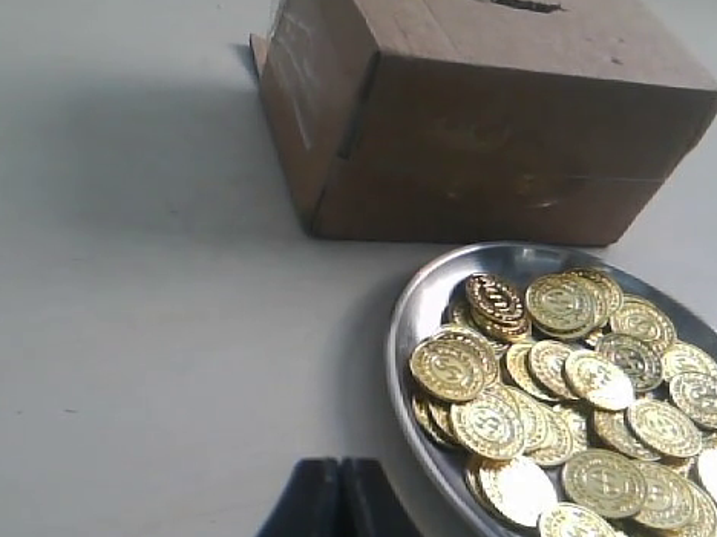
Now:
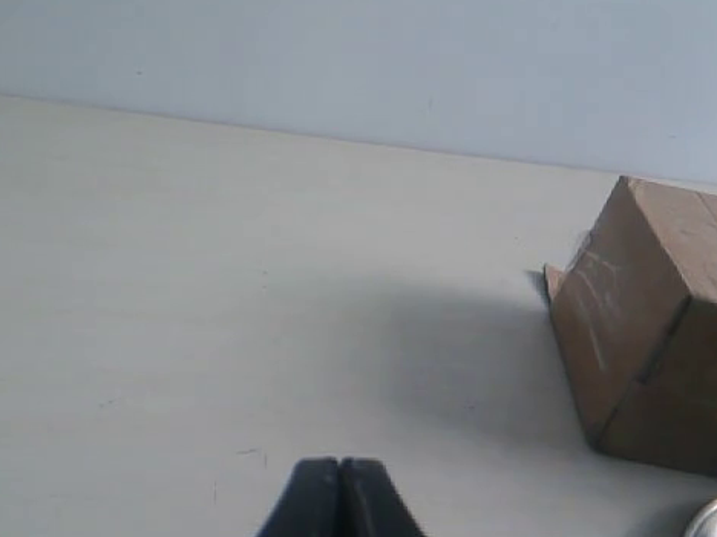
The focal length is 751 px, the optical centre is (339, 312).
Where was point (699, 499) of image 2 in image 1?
[412, 268]
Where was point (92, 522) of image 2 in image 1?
out of view
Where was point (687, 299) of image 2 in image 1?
[376, 55]
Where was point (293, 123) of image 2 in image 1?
out of view
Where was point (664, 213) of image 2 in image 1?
out of view
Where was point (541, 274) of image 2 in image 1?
[248, 47]
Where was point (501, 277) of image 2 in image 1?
[204, 55]
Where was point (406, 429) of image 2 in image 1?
[96, 248]
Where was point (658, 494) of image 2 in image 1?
[374, 270]
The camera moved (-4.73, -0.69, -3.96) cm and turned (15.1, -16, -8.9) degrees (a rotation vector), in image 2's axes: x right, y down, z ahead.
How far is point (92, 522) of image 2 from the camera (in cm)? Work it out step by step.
In image 1: out of view, so can't triangulate
Estimated depth: about 30.8 cm
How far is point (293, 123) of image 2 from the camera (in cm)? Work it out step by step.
In image 1: out of view, so can't triangulate
Estimated depth: about 67.2 cm
